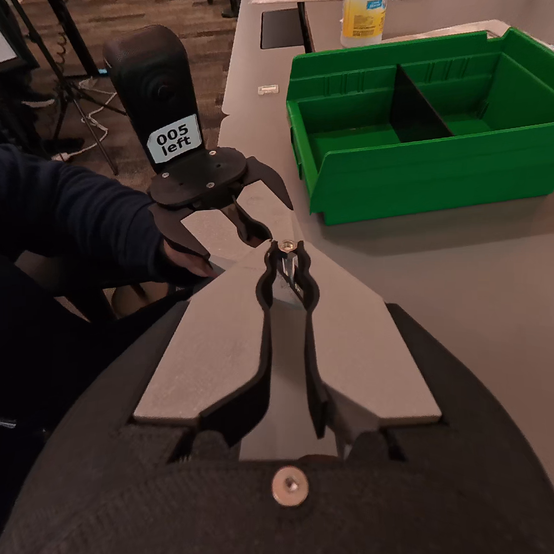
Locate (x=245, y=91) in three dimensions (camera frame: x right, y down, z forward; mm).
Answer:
(-57, -338, 561)

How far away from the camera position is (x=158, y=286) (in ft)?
4.208

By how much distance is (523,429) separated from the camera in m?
0.220

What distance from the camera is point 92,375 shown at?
13.52 inches

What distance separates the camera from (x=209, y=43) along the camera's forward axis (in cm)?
276.5

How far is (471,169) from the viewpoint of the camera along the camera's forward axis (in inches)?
11.58

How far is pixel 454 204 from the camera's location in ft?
1.122

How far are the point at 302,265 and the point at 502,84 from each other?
0.468 m

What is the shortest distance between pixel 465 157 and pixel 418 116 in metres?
0.116

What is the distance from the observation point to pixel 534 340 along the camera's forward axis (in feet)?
0.837

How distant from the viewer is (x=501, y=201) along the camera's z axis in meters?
0.347

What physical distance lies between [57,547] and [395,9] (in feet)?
3.360

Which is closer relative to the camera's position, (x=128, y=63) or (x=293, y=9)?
(x=128, y=63)

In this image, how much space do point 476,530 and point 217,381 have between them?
5.3cm

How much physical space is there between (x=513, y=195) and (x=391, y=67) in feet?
0.736

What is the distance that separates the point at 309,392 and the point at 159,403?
0.036 metres

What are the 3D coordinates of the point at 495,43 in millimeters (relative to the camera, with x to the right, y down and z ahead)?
(281, -301, 383)

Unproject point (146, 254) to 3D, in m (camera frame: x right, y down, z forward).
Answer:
(-0.137, -0.024, 0.329)

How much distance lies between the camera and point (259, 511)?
0.156ft
